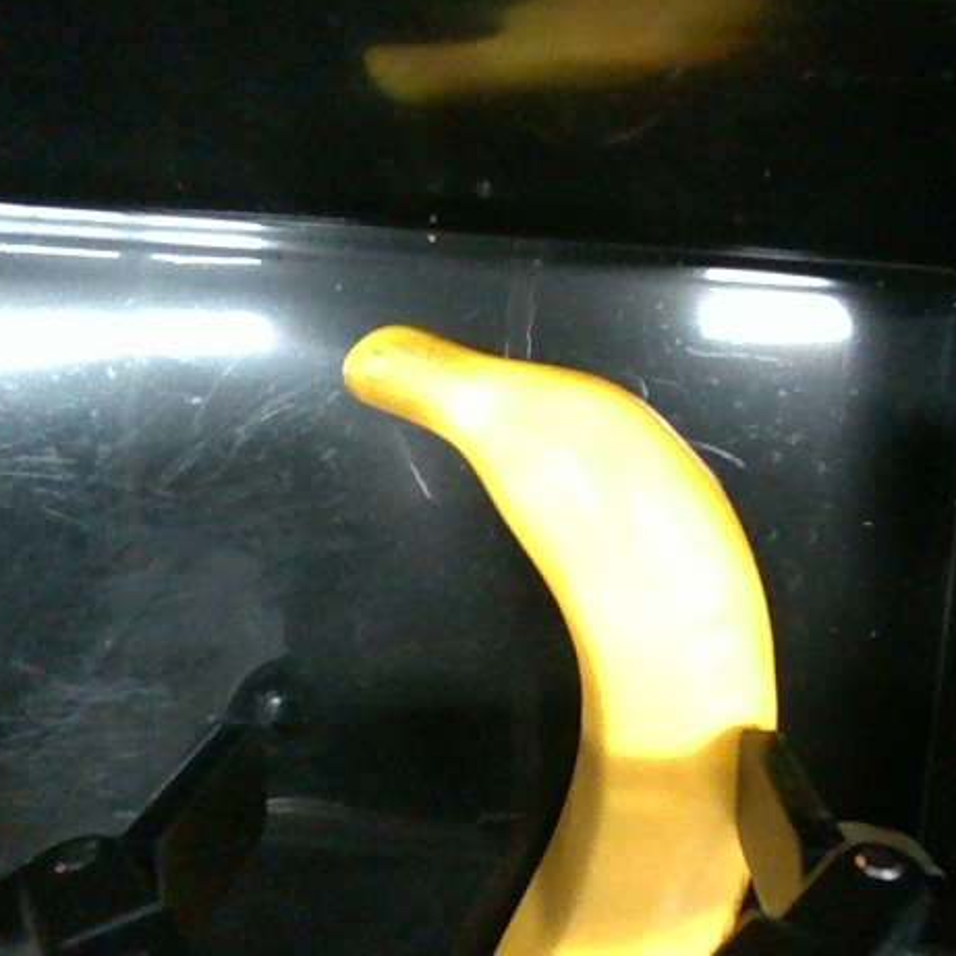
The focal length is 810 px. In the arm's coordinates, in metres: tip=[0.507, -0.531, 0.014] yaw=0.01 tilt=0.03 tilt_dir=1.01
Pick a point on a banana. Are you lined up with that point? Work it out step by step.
Banana: pixel (623, 521)
Going straight down, the gripper lands at: (503, 738)
Offset right in the picture ≈ 0.025 m
Offset up in the picture ≈ 0.054 m
Picture right, in the arm's axes = (cos(yaw), sin(yaw)) = (cos(0.01), sin(0.01)) = (1.000, 0.010)
Picture up, in the arm's axes = (-sin(yaw), cos(yaw)) = (-0.010, 1.000)
Move = offset right × picture right + offset up × picture up = 0.025 × (1.000, 0.010) + 0.054 × (-0.010, 1.000) = (0.024, 0.054) m
New position = tip + move = (0.507, -0.531) + (0.024, 0.054) = (0.531, -0.477) m
Distance to move = √(0.024² + 0.054²) = 0.059 m
Lined up (within 0.02 m)? 0.059 ≥ 0.02, so no
